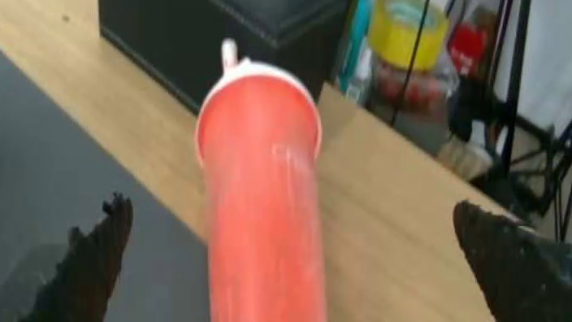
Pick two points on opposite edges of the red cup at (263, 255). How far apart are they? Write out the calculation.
True size ≈ 6.7 cm
Edges: (208, 258), (322, 252)
Size in the image = √((322 − 208)² + (258 − 252)²) = 114 px
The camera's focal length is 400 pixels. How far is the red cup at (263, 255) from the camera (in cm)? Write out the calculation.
Distance from the camera = focal length × true size ÷ size in the image = 400 × 6.7 ÷ 114 = 23.5 cm
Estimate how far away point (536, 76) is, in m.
2.043
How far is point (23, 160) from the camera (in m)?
0.297
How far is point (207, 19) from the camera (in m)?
0.316
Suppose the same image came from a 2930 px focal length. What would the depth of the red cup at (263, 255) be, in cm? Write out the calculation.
Distance from the camera = focal length × true size ÷ size in the image = 2930 × 6.7 ÷ 114 = 172.2 cm
